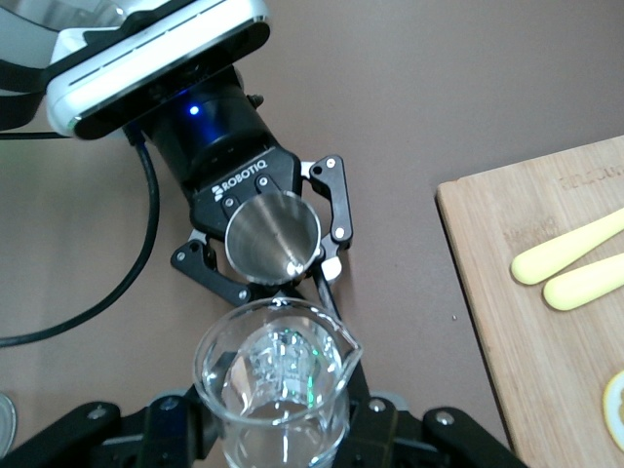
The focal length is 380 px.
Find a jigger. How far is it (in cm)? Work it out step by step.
Location: (274, 229)
Edge pixels: (225, 238), (320, 238)
Apparent span = 320 − 225 = 95 px
Actual span ≈ 4.7 cm
Depth = focal length × actual span ÷ apparent span = 380 × 4.7 ÷ 95 = 18.8 cm
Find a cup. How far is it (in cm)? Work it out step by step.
Location: (276, 363)
Edge pixels: (194, 383), (346, 383)
Apparent span = 346 − 194 = 152 px
Actual span ≈ 4.8 cm
Depth = focal length × actual span ÷ apparent span = 380 × 4.8 ÷ 152 = 12.0 cm
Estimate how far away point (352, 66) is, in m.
0.37
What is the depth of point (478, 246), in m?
0.28
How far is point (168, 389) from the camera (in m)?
0.32
